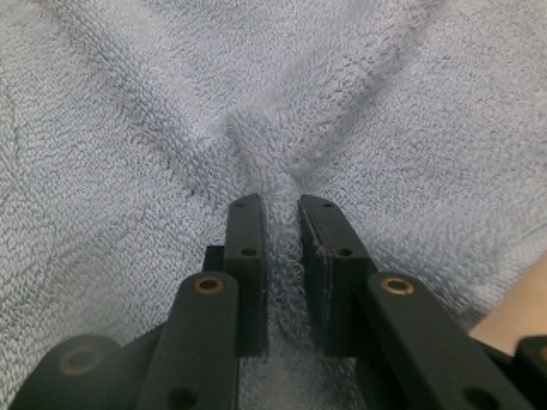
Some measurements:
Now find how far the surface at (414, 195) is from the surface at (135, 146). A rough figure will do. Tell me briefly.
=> roughly 10 cm
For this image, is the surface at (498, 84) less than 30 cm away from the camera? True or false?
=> true
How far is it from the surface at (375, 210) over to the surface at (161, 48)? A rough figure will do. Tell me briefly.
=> They're about 12 cm apart.
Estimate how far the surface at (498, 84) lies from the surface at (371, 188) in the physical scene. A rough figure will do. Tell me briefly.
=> Looks like 8 cm.
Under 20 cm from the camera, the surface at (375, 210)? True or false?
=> true
